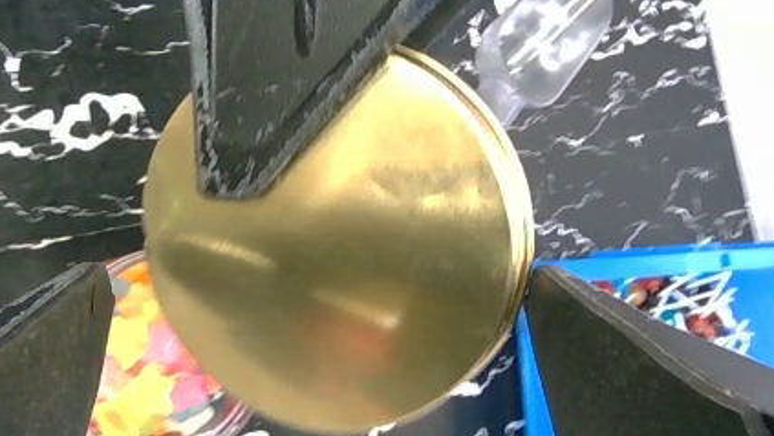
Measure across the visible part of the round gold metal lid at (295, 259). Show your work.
Physical span ≈ 8.3 cm
Edge pixels: (155, 291), (530, 207)
Apparent span = √((530 − 155)² + (291 − 207)²) = 384 px
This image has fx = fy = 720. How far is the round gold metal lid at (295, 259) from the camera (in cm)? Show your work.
Distance = focal length × physical span / apparent span = 720 × 8.3 / 384 = 15.6 cm
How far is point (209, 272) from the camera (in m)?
0.154
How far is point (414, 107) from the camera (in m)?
0.135
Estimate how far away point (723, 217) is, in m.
0.579
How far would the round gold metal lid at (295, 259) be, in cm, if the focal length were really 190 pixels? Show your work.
Distance = focal length × physical span / apparent span = 190 × 8.3 / 384 = 4.1 cm
